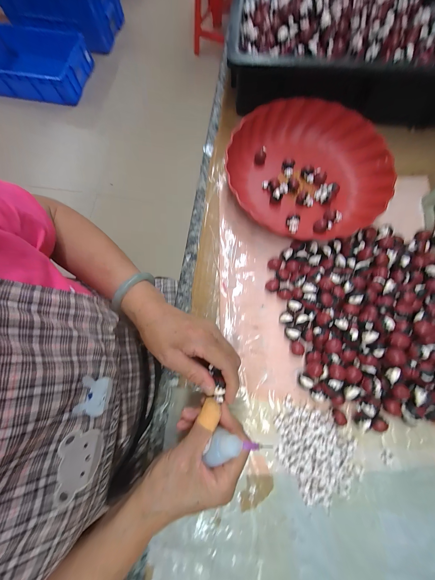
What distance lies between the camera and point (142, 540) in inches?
7.40

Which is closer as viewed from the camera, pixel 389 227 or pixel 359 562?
pixel 359 562

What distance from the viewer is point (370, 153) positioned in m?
0.342

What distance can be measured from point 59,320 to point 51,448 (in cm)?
10.0

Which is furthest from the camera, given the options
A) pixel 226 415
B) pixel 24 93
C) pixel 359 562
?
pixel 24 93

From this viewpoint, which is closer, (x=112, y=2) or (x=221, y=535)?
(x=221, y=535)

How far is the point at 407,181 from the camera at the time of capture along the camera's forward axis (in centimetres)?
35.9

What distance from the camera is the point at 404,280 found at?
29.2 centimetres

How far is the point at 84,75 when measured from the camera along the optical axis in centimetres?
152.4

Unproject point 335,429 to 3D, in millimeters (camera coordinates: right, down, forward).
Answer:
(146, 173, 264)

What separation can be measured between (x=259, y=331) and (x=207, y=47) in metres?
2.292

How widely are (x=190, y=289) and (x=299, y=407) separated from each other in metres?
0.218

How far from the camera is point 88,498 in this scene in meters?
0.186

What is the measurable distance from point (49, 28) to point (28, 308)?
2.651 m

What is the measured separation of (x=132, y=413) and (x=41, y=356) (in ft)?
0.488

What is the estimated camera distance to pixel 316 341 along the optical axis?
274mm

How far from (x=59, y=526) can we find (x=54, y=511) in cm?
1.9

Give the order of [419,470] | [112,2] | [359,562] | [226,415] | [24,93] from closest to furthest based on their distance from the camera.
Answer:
[226,415]
[359,562]
[419,470]
[24,93]
[112,2]

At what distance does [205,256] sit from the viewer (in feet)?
1.093

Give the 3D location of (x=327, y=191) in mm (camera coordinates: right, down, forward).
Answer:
(176, -158, 341)

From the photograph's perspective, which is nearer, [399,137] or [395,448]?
[395,448]

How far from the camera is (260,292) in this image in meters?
0.316

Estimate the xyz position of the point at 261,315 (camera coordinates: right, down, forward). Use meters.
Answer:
(0.064, 0.037, 0.307)
